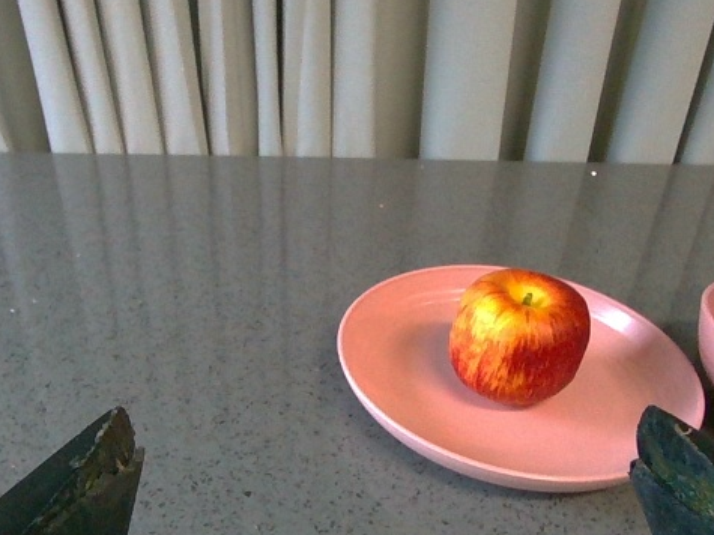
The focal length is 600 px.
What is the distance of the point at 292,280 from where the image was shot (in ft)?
1.511

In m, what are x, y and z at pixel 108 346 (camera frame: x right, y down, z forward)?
(-0.158, 0.050, 0.372)

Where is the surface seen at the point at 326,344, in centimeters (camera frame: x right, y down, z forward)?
(-2.0, 5.0, 38.4)

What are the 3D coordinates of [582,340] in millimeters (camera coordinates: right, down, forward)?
(113, 37, 308)

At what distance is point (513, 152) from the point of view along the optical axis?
774mm

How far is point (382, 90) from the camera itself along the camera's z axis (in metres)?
0.705

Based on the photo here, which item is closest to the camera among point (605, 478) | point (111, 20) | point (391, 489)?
point (605, 478)

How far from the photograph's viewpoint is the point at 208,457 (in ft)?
0.958

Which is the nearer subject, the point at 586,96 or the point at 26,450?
the point at 26,450

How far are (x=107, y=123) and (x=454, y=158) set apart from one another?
0.419m

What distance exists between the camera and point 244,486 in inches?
10.88

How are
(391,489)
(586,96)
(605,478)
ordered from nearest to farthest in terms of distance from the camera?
(605,478), (391,489), (586,96)

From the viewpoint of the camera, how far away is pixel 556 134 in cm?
73.7

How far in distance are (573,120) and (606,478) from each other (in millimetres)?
556

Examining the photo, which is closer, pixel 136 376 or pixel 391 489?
pixel 391 489

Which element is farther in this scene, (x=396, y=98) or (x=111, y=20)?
(x=396, y=98)

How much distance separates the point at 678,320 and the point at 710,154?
1.381ft

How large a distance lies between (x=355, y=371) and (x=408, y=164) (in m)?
0.451

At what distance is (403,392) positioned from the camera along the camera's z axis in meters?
0.337

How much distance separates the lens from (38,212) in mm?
557

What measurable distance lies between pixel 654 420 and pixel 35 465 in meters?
0.285

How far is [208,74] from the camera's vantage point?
0.675 metres

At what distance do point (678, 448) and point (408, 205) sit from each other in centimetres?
53.2
